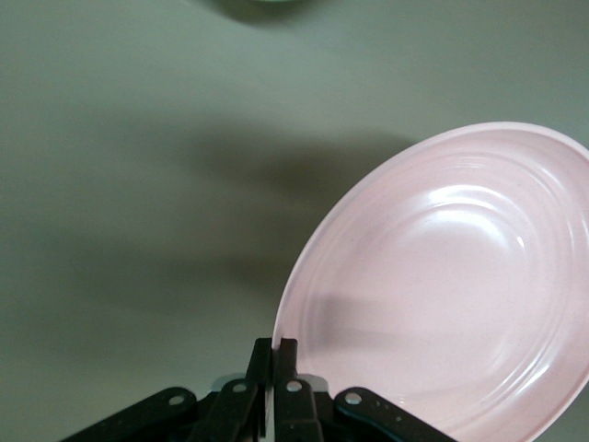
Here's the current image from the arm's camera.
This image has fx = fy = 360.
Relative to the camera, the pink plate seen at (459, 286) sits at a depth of 173 millimeters.
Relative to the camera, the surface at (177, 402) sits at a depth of 107 millimeters.
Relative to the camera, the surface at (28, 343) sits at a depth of 322 millimeters.
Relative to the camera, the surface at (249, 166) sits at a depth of 286 millimeters.
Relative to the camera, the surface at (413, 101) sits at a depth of 282 millimeters.
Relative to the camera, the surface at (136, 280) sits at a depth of 310 millimeters.
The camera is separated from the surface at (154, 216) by 292 millimeters.
